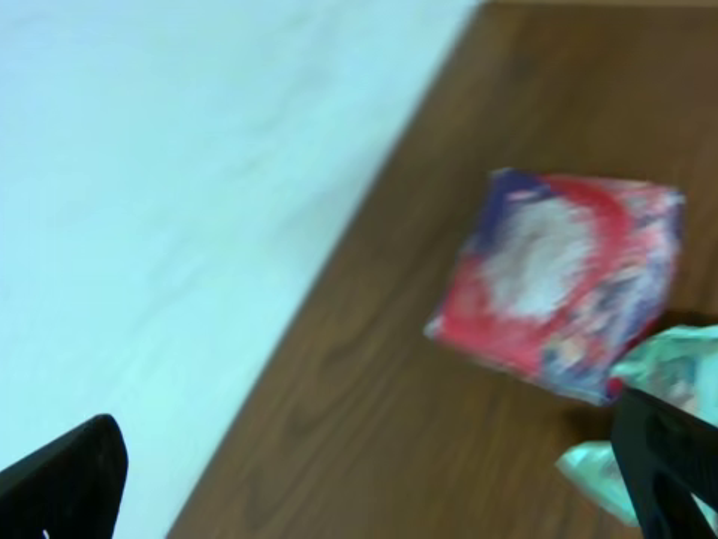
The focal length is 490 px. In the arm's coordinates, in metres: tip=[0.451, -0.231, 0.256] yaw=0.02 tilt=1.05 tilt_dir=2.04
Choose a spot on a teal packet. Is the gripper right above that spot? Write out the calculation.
Teal packet: at (690, 366)
Going straight down, the gripper lands at: (628, 490)
Offset right in the image ≈ 0.050 m
Offset up in the image ≈ 0.061 m
Image right, in the arm's axes = (cos(yaw), sin(yaw)) = (cos(0.02), sin(0.02)) = (1.000, 0.020)
Image up, in the arm's axes = (-sin(yaw), cos(yaw)) = (-0.020, 1.000)
Move = offset right × image right + offset up × image up = 0.050 × (1.000, 0.020) + 0.061 × (-0.020, 1.000) = (0.049, 0.062) m
Target = tip + move = (0.451, -0.231) + (0.049, 0.062) = (0.500, -0.169) m
Length of the move = √(0.049² + 0.062²) = 0.079 m
Lined up (within 0.02 m)? 0.079 ≥ 0.02, so no
